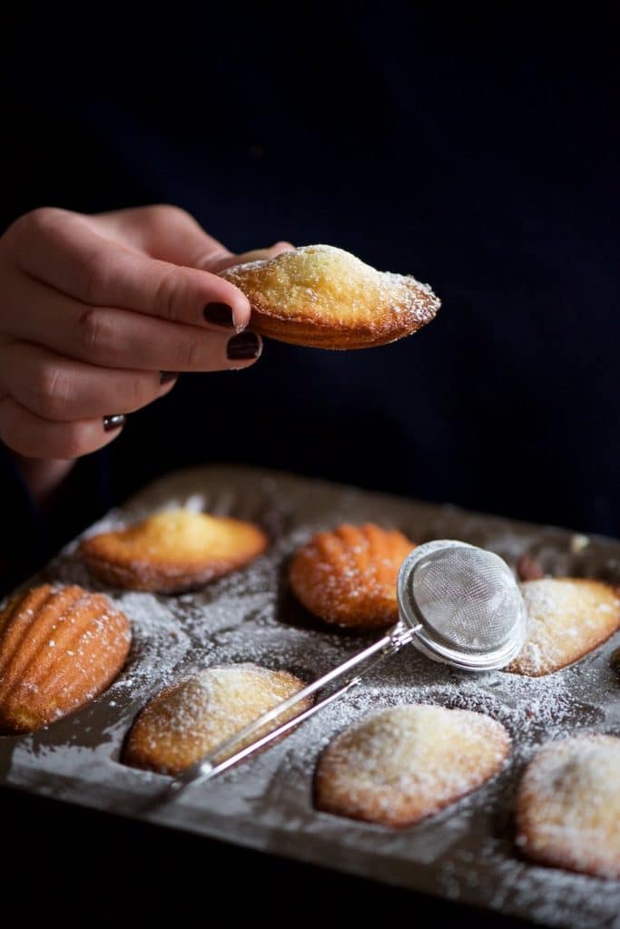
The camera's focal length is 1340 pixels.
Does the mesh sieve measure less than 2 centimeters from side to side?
No.
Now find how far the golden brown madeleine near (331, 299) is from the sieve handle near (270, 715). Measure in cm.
13.3 centimeters.
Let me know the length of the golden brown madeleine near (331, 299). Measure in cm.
7.0 centimeters.
